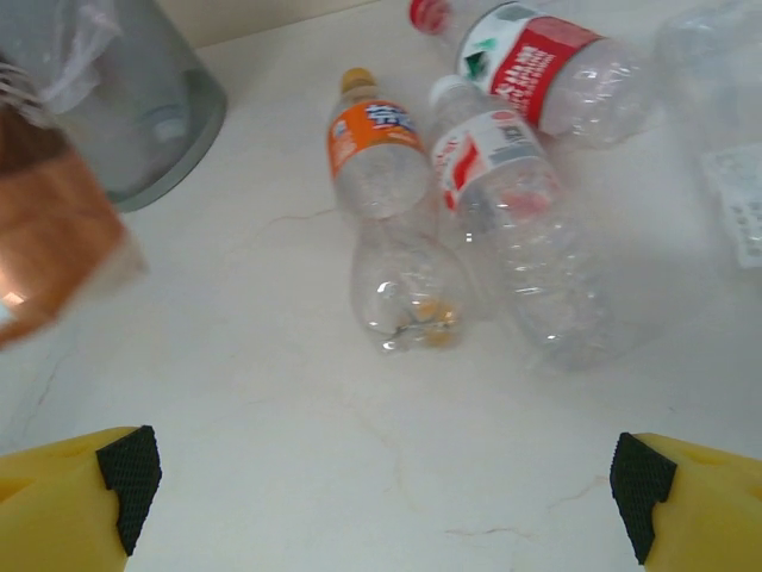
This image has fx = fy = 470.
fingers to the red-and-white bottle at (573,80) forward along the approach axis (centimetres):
24.3
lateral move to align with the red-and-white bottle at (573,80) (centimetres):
11.5 right
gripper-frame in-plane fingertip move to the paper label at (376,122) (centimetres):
0.5 left, 2.9 up
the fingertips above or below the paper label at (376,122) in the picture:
below
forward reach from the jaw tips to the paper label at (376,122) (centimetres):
26.5
